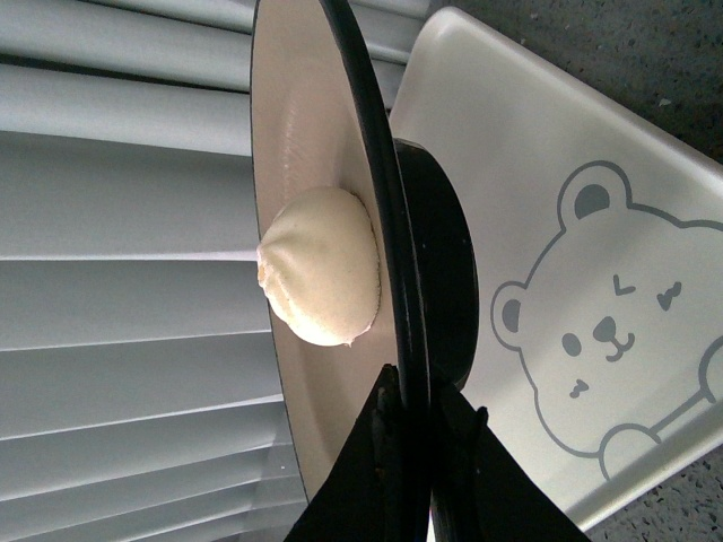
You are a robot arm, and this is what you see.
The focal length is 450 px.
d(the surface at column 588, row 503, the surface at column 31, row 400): 541 mm.
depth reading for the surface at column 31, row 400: 480 mm.
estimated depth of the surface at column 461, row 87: 267 mm.
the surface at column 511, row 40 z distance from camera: 232 mm.
